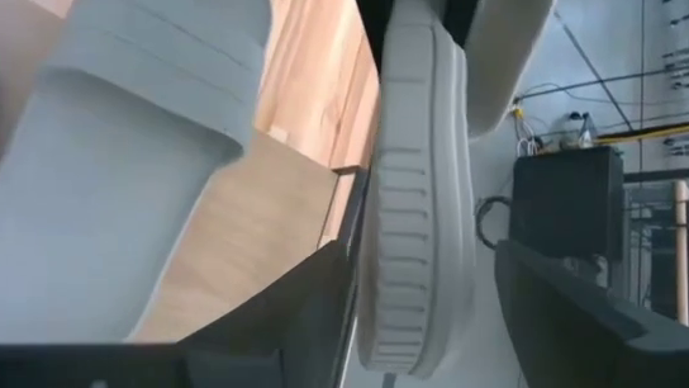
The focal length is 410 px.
**Question:** What is the depth value of the light grey slide @ <136, 121> in cm? No need to be exact.
**Answer:** around 21 cm

**Question:** Determine the left-right offset of the light grey slide @ <136, 121> from the fingertips. In cm, please. No need to be exact.
**Answer:** left by 14 cm

**Question:** Using the camera on the wrist, should the hand be nudged up or down to point right at the light grey slide @ <136, 121>?
**Answer:** up

